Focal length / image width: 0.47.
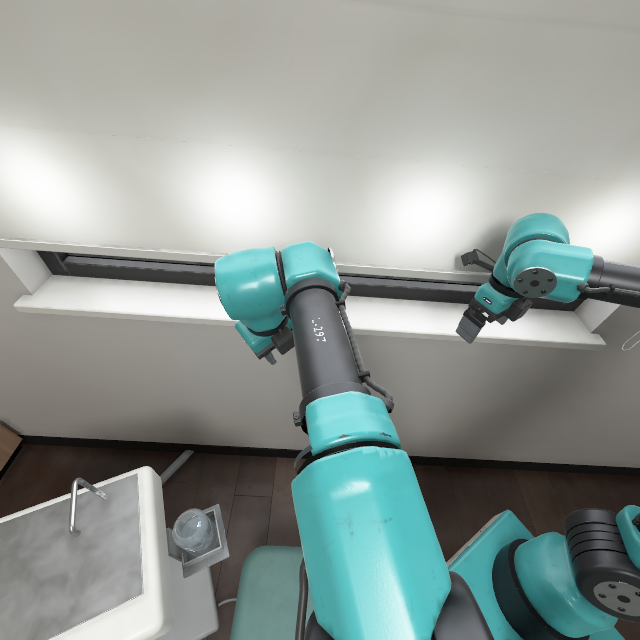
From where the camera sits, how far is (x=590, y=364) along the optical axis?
3.292ft

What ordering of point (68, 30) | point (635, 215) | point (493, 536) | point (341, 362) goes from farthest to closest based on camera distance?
point (493, 536) → point (635, 215) → point (68, 30) → point (341, 362)

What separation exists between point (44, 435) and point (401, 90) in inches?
79.42

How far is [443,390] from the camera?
44.84 inches

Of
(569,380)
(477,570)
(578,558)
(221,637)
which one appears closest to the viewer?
(578,558)

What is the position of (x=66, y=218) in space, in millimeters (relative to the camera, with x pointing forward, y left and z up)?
(655, 526, 211)

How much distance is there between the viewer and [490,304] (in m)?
0.560

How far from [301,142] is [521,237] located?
0.385 m

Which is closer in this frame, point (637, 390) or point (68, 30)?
point (68, 30)

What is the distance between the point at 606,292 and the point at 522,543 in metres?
0.650

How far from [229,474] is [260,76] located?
1624mm

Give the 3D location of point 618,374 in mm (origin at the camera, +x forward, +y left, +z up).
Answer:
(1039, -984, -180)

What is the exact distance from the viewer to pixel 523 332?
881 mm

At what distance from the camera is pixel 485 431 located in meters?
1.375

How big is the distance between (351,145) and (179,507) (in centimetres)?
164.8

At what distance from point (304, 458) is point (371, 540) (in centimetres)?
159.3

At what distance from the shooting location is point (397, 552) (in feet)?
0.564

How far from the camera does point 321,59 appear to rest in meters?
0.458

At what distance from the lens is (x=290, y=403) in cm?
123.8

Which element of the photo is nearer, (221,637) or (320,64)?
(320,64)

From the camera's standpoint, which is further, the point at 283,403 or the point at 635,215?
the point at 283,403

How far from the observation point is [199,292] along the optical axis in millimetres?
897

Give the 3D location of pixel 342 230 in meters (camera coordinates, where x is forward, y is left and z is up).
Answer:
(0.658, -0.047, 0.187)
